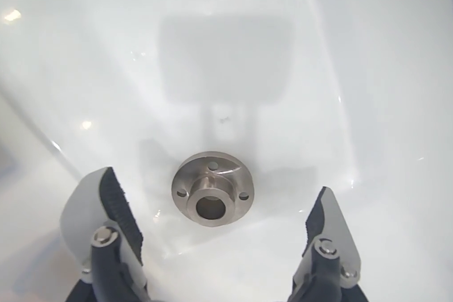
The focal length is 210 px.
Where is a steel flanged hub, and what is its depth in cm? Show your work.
Pixel: (213, 194)
Endpoints: (171, 189), (254, 189)
Span in pixels = 254 - 171 = 83 px
Actual span ≈ 5.4 cm
Distance from the camera = focal length · actual span / span in pixels = 210 · 5.4 / 83 = 13.7 cm
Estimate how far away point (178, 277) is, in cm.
20.5
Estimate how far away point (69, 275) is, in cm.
14.6
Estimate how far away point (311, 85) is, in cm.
11.4
